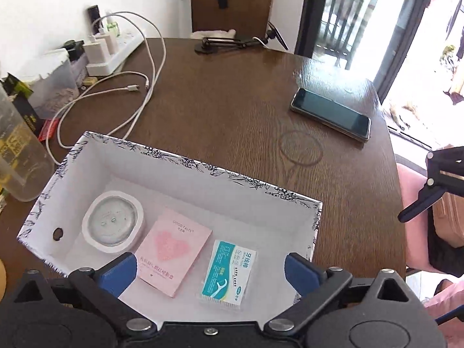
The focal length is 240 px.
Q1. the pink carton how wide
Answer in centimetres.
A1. 6.4 cm.

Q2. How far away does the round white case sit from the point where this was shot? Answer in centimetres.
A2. 27.4 cm.

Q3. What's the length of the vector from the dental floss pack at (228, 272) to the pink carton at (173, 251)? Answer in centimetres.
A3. 6.5 cm.

